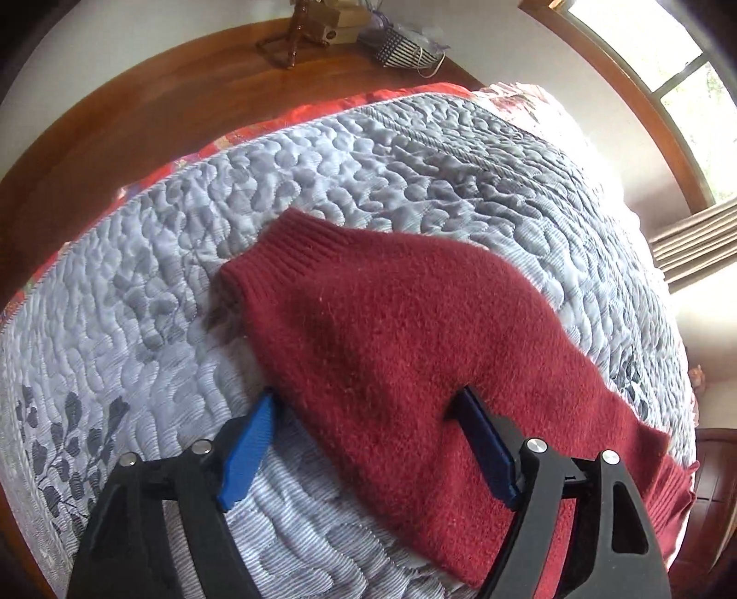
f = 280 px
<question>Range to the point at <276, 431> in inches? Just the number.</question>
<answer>4.0</answer>
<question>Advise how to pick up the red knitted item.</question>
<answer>Pinch a fold of the fabric gently and lift slowly so the knit doesn't snag or stretch.</answer>
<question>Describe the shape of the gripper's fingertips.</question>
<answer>They are narrow, elongated tips that point forward.</answer>
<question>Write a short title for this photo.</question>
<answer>Gripper reaching for a garment</answer>
